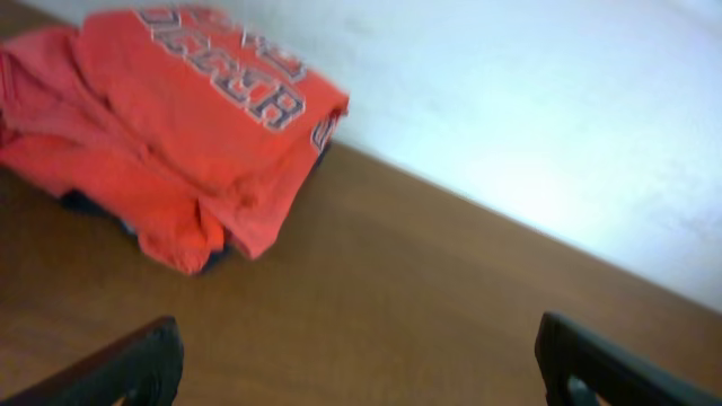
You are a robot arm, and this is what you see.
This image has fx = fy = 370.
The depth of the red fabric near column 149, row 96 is 28.3 cm.
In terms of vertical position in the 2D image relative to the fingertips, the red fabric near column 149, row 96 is further up.
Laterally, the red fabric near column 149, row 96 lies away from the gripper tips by 16.5 cm left.
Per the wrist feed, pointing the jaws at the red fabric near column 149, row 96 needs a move up.
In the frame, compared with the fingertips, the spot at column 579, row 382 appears lower.
